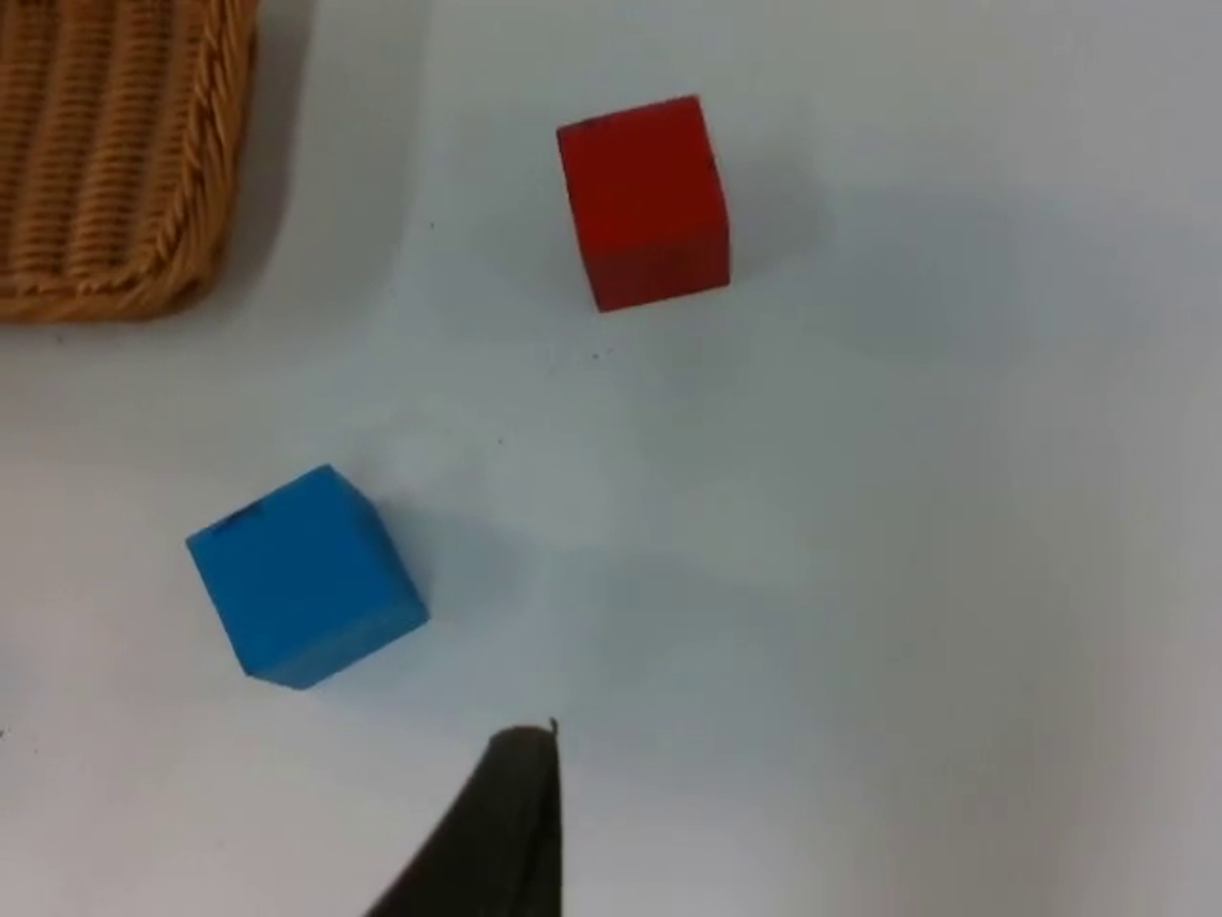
Q1. Please compute the straight-line distance between the blue cube seen at (306, 577) and the red cube seen at (644, 201).
A1. ~0.159 meters

Q2. Could you tell me whether the red cube seen at (644, 201) would fit into a gap 0.072 meters wide?
A2. yes

Q3. How far does the camera sit from the red cube seen at (644, 201)?
A3. ~0.374 meters

